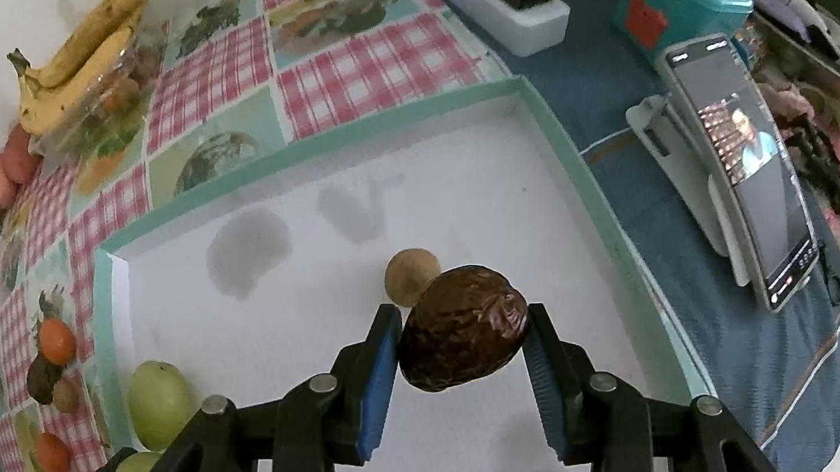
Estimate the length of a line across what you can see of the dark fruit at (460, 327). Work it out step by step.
True span ≈ 3.3 cm
Edge pixels: (443, 273), (477, 378)
Span in pixels = √((477 − 443)² + (378 − 273)²) = 110 px
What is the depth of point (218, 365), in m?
0.155
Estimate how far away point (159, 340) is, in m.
0.158
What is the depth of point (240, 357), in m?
0.157
